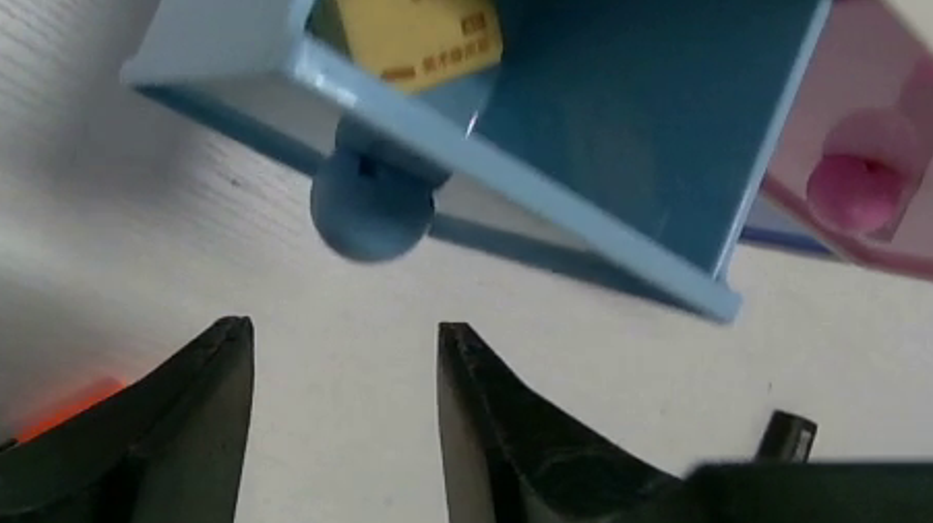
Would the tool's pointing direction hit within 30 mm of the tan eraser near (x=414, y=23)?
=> No
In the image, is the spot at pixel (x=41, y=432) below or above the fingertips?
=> Below
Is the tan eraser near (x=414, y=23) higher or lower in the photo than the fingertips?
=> Higher
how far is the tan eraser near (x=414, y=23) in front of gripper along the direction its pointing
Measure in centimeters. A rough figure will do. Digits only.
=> 4
